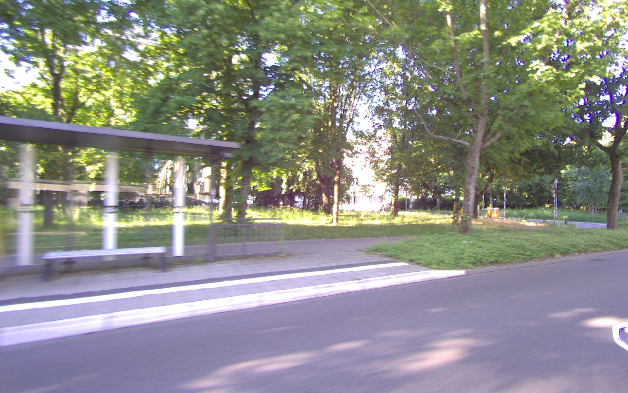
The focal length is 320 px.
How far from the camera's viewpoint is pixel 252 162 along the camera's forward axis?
11.7 meters

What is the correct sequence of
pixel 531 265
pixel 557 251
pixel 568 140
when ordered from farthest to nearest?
pixel 568 140, pixel 557 251, pixel 531 265

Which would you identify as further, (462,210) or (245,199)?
(245,199)

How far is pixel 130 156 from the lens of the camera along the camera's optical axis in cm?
1005

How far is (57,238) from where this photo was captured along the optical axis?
9.98 meters

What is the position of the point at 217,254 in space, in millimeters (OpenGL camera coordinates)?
(-2294, -1233, -7447)

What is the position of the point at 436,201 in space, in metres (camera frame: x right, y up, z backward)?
(18.32, -0.39, -49.27)

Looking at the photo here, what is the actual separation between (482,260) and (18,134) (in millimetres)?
10084

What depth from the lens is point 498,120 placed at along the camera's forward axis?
368 inches

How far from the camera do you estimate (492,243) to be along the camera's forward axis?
8.86 metres

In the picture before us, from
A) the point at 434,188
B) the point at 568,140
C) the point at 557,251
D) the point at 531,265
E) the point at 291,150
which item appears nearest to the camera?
the point at 531,265

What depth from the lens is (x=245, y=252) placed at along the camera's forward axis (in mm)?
7814

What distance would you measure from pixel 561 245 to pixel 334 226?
31.1 feet

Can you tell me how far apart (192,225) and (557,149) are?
2161cm

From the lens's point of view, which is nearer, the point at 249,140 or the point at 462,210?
the point at 462,210

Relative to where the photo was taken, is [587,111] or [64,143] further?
[587,111]

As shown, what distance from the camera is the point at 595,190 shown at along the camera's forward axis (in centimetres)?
3399

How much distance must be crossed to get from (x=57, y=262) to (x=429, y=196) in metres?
53.4

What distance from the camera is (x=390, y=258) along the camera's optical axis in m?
7.94

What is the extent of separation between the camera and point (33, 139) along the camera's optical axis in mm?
5721

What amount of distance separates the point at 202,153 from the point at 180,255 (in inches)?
99.0

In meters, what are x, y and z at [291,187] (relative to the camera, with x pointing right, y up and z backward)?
(-2.78, 1.20, -36.38)

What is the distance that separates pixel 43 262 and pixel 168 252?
7.70 feet
